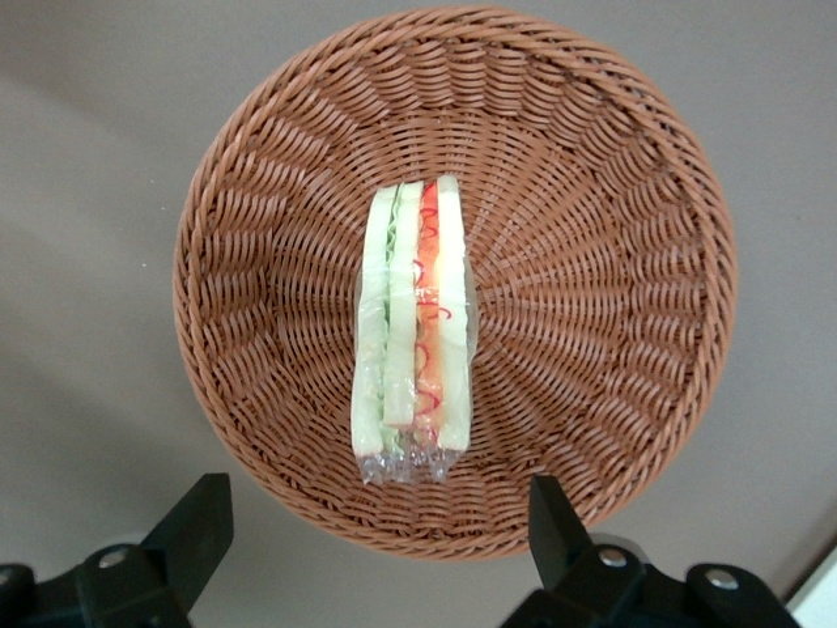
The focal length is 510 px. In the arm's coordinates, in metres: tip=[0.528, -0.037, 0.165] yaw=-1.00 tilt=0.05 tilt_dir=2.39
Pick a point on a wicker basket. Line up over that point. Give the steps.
Wicker basket: pixel (597, 221)
Where the gripper would land: (395, 435)
Offset right in the image ~ 0.107 m
Offset up in the image ~ 0.083 m
Image right, in the arm's axes = (cos(yaw), sin(yaw)) = (cos(-1.00), sin(-1.00)) = (0.540, -0.841)
Image up, in the arm's axes = (-sin(yaw), cos(yaw)) = (0.841, 0.540)
Move = offset right * image right + offset up * image up = 0.107 * (0.540, -0.841) + 0.083 * (0.841, 0.540) = (0.128, -0.045) m
New position = tip + move = (0.528, -0.037) + (0.128, -0.045) = (0.656, -0.082) m
Length of the move = sqrt(0.128**2 + (-0.045)**2) = 0.136 m
Lined up before moving (within 0.02 m)? 0.136 >= 0.02, so no
